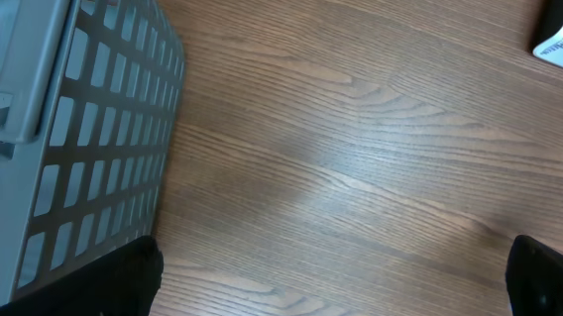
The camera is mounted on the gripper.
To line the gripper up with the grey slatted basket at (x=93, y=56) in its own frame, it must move 3.7 cm up.
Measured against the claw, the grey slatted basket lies left.
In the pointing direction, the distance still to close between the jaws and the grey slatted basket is 10.4 cm.
